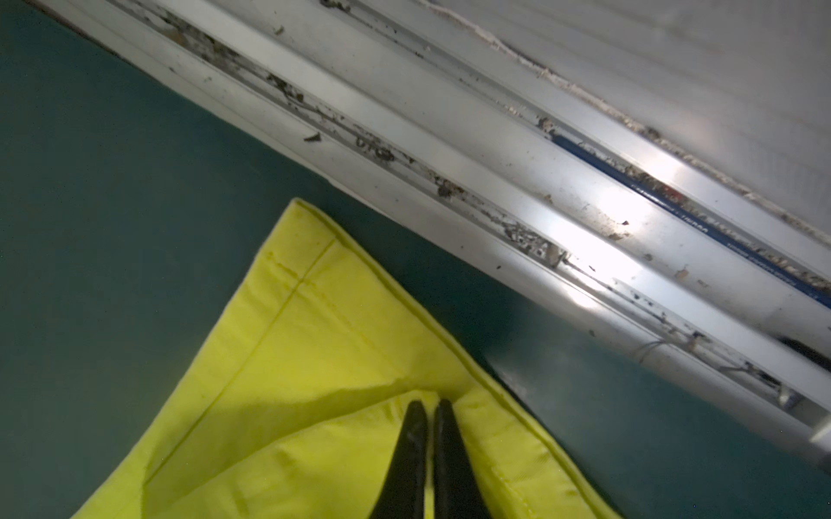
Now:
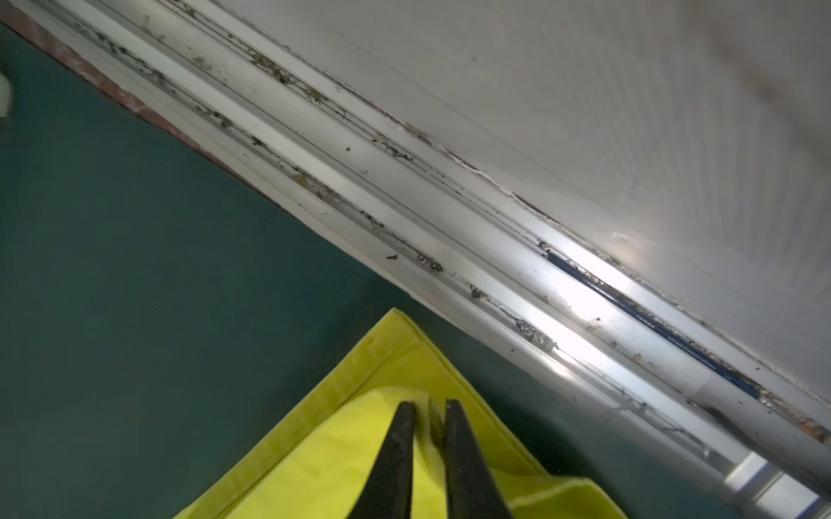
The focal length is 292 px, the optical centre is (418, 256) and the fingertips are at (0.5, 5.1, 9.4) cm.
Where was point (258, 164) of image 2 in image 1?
[107, 13]
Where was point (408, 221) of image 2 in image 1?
[342, 93]
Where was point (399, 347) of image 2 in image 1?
[314, 261]
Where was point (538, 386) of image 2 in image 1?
[537, 312]
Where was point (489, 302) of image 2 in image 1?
[465, 203]
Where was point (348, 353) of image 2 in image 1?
[244, 279]
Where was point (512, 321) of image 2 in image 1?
[498, 227]
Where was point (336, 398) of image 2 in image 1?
[241, 347]
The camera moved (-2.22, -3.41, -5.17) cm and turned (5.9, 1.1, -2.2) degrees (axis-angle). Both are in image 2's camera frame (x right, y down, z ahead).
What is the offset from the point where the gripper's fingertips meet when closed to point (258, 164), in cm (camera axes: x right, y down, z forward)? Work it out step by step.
Same point in image 1: (107, 13)
Lens distortion: small
Corrected for the turn = (107, 13) rotated by (-5.9, -1.1, 2.2) degrees = (128, 45)
Disparity in x = 128 - 258 = -130 px
Pixels from centre = 128 - 418 = -290 px
Depth = (focal length · move right - pixels from centre · move ahead) / disparity = (292 · (-2.22) - (-290) · (-5.17)) / (-130) = (-648.24 - 1499.3) / (-130) = -2147.54 / (-130) = 16.5 cm
Right of the camera ≈ -9.1 cm
Down from the camera ≈ -4.9 cm
From the fingertips = (right, down, depth) - fingertips = (-9.1, -4.9, 16.5) - (0.5, 5.1, 9.4) = (-9.6, -10.0, 7.1) cm
Is that point where the fingertips would close? no
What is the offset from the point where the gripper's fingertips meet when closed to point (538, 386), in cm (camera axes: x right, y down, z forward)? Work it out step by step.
Same point in image 1: (537, 312)
Lens distortion: small, but non-square pixels can throw off triangulation
Depth ≈ 15.1 cm
Right of the camera ≈ 6.2 cm
Down from the camera ≈ 6.3 cm
From the fingertips = (right, down, depth) - fingertips = (6.2, 6.3, 15.1) - (0.5, 5.1, 9.4) = (5.7, 1.2, 5.7) cm
Is that point where the fingertips would close? no
